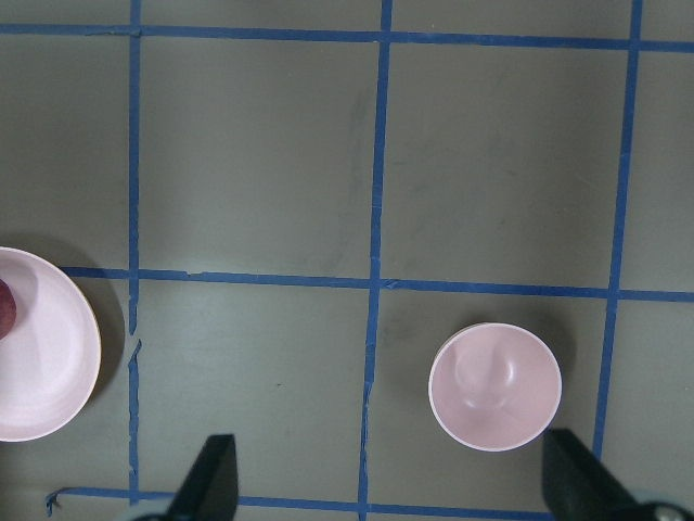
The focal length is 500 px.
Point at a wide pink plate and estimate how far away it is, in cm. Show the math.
Position in the image: (51, 347)
Edge pixels: (50, 264), (50, 432)
Apparent span = 432 − 264 = 168 px
True span ≈ 17.0 cm
Depth = focal length × true span / apparent span = 500 × 17.0 / 168 = 50.6 cm
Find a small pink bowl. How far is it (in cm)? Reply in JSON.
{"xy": [495, 379], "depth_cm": 51.0}
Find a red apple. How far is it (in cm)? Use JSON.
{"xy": [8, 306], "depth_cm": 48.6}
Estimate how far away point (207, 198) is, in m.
0.50
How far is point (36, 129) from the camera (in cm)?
49.6
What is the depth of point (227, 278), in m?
0.51
